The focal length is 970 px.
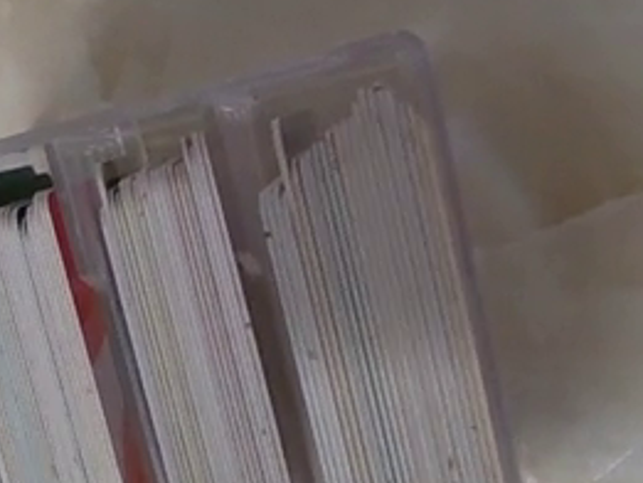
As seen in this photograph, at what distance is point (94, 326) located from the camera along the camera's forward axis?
149 millimetres

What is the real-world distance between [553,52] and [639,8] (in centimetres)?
1.6

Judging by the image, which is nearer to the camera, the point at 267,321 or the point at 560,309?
the point at 267,321

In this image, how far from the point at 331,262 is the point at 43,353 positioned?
2.54 inches

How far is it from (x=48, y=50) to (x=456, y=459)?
5.57 inches

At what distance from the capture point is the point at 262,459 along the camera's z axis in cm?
12.8

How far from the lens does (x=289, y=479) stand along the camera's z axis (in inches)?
5.00

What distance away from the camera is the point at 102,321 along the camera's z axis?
0.15 metres

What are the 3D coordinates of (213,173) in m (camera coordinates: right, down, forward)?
(-0.014, -0.009, 0.123)

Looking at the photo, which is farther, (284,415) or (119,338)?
(119,338)

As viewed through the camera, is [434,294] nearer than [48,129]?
Yes

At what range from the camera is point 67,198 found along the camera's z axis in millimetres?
147

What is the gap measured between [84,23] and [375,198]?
4.71 inches

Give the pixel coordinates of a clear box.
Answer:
(282,104)

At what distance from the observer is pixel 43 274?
148mm

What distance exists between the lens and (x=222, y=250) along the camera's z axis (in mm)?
124

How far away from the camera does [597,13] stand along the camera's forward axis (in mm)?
161

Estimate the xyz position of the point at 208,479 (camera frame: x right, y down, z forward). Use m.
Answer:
(-0.015, 0.032, 0.132)
